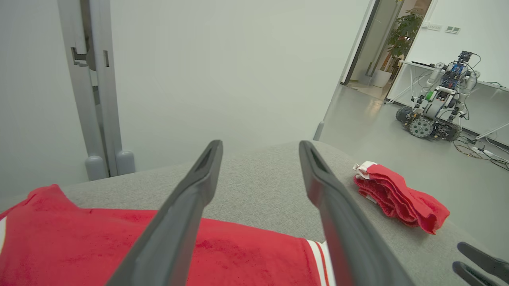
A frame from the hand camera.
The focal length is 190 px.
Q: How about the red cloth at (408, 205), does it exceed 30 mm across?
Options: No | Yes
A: Yes
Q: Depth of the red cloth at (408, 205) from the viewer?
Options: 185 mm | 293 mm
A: 293 mm
